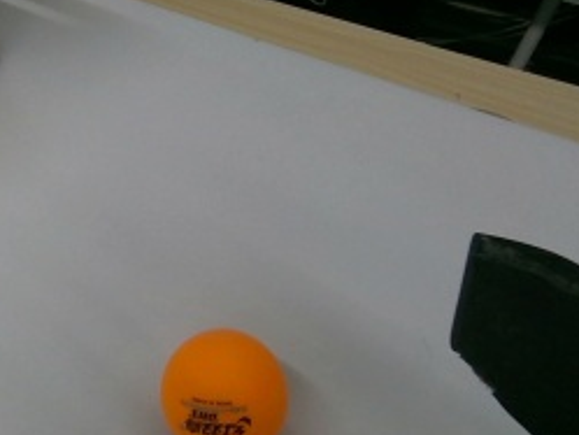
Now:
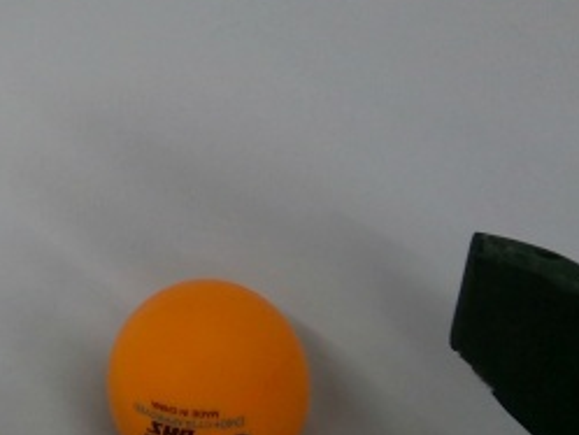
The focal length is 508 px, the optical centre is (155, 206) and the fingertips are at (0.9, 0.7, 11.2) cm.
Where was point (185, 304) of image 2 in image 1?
[210, 339]
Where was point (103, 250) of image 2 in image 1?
[149, 309]
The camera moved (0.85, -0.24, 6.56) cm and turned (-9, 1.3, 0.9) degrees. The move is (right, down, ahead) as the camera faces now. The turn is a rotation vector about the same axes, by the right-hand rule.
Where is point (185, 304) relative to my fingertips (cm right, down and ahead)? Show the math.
Match in image 1: (210, 339)
Lens distortion: small
Corrected for the turn = (210, 339) rotated by (9, -1.3, -0.9) degrees = (198, 255)
Shift in y = 255 - 304 = -49 px
Pixels from centre = 255 - 206 = 49 px
Depth = (focal length * move down - pixels from centre * move ahead) / shift = (508 * (-0.24) - 49 * 6.56) / (-49) = (-121.92 - 321.44) / (-49) = -443.36 / (-49) = 9.0 cm
Right of the camera = (x - centre x) * depth / focal length = (185 - 155) * 9.0 / 508 = 0.5 cm
Down from the camera = (y - centre y) * depth / focal length = (304 - 206) * 9.0 / 508 = 1.7 cm
From the fingertips = (right, down, depth) - fingertips = (0.5, 1.7, 9.0) - (0.9, 0.7, 11.2) = (-0.4, 1.0, -2.2) cm
Between the fingers? yes
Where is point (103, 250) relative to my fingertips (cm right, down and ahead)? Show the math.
Match in image 1: (149, 309)
Lens distortion: small
Corrected for the turn = (149, 309) rotated by (9, -1.3, -0.9) degrees = (139, 228)
Shift in x = 139 - 103 = 36 px
Pixels from centre = 139 - 155 = -16 px
Depth = (focal length * move right - pixels from centre * move ahead) / shift = (508 * 0.85 - (-16) * 6.56) / 36 = (431.8 - (-104.96)) / 36 = 536.76 / 36 = 14.9 cm
Right of the camera = (x - centre x) * depth / focal length = (103 - 155) * 14.9 / 508 = -1.5 cm
Down from the camera = (y - centre y) * depth / focal length = (250 - 206) * 14.9 / 508 = 1.3 cm
From the fingertips = (right, down, depth) - fingertips = (-1.5, 1.3, 14.9) - (0.9, 0.7, 11.2) = (-2.4, 0.6, 3.7) cm
Between the fingers? no
